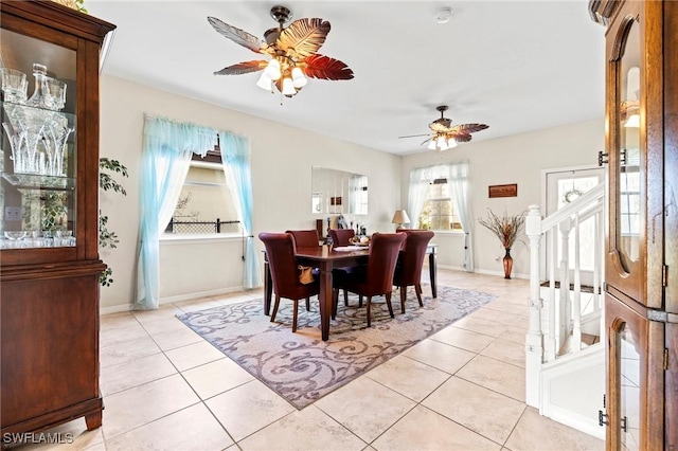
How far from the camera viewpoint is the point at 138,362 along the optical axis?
222cm

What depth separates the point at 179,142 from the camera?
12.6 feet

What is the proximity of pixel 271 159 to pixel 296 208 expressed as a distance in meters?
0.91

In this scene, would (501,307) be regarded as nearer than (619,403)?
No

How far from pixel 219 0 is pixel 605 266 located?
2816mm

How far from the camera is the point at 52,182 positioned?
5.03 feet

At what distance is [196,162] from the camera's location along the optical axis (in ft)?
13.5

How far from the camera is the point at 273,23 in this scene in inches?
97.2

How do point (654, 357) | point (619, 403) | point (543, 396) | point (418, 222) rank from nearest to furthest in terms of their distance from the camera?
point (654, 357)
point (619, 403)
point (543, 396)
point (418, 222)

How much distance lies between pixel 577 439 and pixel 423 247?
2.20 meters

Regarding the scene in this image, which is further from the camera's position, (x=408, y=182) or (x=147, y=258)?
(x=408, y=182)

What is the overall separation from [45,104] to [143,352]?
1893 mm

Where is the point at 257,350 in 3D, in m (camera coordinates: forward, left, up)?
(2.42, 0.67, -1.03)

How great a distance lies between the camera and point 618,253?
0.89m

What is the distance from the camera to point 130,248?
11.6ft

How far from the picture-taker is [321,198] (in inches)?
217

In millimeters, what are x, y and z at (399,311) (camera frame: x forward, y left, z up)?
(3459, -718, -1018)

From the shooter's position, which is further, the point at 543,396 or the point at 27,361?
the point at 543,396

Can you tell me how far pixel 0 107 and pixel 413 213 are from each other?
655 centimetres

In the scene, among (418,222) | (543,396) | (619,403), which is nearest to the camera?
(619,403)

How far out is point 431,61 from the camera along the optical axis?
2994mm

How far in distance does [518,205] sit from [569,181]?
0.85m

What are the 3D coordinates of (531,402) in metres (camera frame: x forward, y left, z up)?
(1.71, -1.12, -1.04)
